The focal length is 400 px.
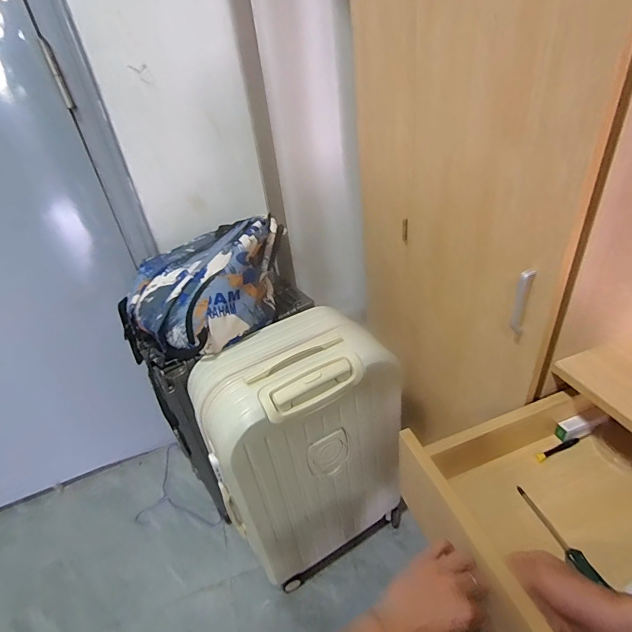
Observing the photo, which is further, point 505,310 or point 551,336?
point 505,310

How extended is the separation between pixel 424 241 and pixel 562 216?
0.341 meters

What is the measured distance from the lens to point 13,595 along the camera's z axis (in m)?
1.136

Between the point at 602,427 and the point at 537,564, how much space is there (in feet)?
1.057

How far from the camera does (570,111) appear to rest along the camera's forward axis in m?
0.434

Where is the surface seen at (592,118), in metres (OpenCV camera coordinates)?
(0.287, -0.205, 0.412)

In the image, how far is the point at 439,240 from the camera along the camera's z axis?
75.8 centimetres

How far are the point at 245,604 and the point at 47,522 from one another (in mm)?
746

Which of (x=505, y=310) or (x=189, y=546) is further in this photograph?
(x=189, y=546)

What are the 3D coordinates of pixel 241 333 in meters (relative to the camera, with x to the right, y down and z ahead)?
(-0.161, 0.037, 0.861)

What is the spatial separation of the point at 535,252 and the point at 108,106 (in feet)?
3.124

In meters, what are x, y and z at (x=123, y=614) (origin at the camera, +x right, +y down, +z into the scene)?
(-0.513, 0.794, 1.055)

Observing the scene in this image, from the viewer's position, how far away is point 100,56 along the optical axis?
86.5 cm

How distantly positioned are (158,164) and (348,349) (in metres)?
0.683

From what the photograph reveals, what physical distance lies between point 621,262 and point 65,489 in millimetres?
1670

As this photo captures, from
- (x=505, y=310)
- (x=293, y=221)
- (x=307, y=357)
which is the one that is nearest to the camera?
(x=505, y=310)

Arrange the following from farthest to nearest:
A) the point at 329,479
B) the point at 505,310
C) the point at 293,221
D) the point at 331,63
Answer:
the point at 293,221 > the point at 331,63 > the point at 329,479 > the point at 505,310

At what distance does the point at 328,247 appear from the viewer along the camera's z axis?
48.35 inches

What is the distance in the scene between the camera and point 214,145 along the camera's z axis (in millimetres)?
1016

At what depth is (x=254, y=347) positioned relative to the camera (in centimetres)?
84.5

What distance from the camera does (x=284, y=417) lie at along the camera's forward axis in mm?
737

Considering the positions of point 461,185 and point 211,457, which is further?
point 211,457

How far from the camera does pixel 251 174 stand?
1060 millimetres
